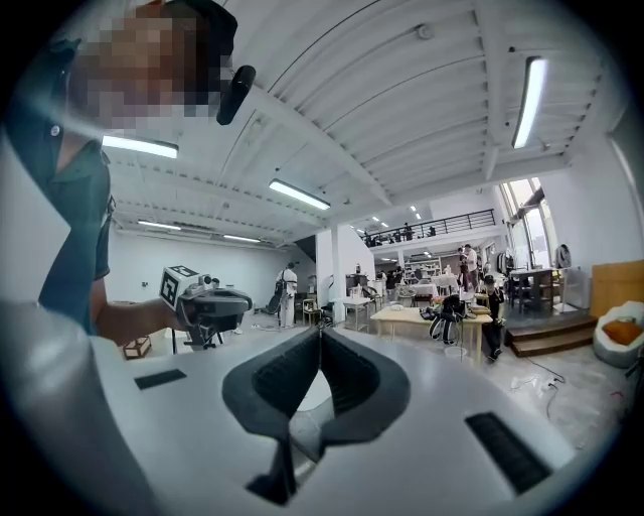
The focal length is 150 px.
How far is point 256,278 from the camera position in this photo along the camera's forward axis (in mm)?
5281

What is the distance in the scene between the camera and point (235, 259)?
495.2 cm

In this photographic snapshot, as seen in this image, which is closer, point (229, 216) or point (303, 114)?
point (303, 114)

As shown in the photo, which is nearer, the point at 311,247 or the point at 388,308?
the point at 388,308

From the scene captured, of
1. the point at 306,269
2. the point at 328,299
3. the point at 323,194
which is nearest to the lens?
the point at 323,194

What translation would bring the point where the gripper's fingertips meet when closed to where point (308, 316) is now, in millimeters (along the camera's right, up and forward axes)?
(-430, -1694, 3861)

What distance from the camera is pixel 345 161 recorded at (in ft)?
5.821

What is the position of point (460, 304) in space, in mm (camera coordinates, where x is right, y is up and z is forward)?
(1475, -551, 1249)

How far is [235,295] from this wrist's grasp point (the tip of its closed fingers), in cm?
23.9

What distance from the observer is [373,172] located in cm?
219.4

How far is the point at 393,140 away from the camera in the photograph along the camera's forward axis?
4.971ft

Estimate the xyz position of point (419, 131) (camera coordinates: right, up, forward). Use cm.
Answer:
(112.6, 145.2, 130.5)

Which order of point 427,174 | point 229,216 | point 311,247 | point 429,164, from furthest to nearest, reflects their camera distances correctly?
1. point 311,247
2. point 229,216
3. point 427,174
4. point 429,164

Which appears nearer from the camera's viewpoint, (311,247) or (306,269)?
(311,247)

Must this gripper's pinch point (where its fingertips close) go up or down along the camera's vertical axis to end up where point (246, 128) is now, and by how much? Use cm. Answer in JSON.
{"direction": "up", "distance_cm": 143.8}

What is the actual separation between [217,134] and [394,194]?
3124mm

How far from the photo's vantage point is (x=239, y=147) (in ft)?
4.953

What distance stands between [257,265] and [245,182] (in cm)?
368.9

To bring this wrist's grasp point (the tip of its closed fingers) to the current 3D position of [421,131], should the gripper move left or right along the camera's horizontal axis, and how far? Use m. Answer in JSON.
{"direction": "right", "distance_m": 1.157}

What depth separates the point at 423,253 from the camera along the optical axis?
511.0 cm

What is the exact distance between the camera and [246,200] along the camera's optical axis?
265.6 centimetres

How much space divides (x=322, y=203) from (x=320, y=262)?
2.319 m

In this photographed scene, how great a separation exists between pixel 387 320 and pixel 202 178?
3.503 metres

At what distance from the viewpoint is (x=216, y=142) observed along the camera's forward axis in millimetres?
1341

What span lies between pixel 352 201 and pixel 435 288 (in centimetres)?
278.5

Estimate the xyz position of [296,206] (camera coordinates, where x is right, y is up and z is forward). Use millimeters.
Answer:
(-638, 1098, 3320)

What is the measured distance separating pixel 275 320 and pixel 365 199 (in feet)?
13.537
